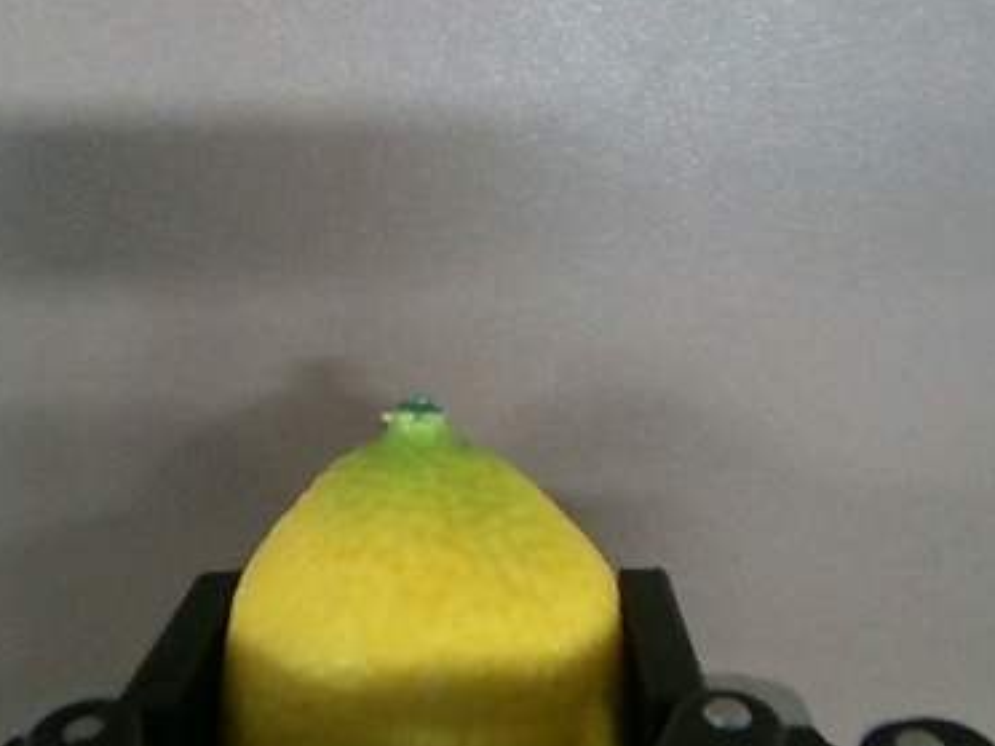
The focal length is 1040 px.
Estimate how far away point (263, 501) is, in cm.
18.4
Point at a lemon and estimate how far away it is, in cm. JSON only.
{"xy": [421, 685], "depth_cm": 12.1}
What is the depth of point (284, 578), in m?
0.135
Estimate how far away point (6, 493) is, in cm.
18.1
